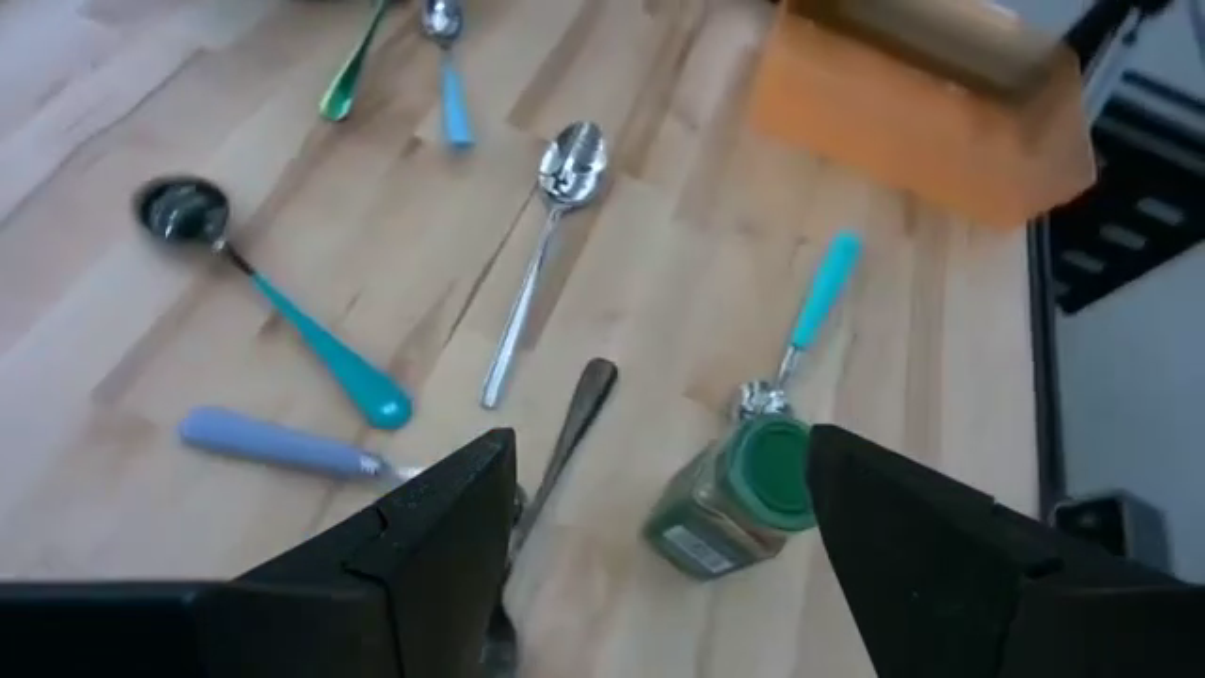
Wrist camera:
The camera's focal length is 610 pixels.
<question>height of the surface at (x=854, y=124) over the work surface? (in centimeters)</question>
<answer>3.5</answer>
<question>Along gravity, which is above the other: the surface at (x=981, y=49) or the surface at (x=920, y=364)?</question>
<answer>surface at (x=981, y=49)</answer>
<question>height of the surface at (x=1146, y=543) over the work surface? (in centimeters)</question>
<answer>5.4</answer>
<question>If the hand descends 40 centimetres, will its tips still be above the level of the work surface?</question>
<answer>No</answer>
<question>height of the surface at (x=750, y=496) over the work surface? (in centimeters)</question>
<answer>10.4</answer>
